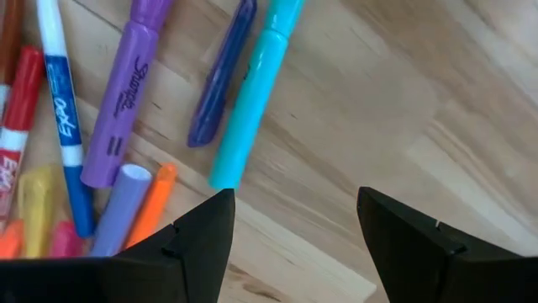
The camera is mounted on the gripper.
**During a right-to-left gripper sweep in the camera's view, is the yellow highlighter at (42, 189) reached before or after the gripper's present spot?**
After

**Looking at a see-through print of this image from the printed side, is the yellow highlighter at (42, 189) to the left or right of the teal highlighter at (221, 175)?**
Left

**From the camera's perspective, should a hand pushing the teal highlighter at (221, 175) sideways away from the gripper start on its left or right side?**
Right

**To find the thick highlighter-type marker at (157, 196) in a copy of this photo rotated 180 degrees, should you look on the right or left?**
Right

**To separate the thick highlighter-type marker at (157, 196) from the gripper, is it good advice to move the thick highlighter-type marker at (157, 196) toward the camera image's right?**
No

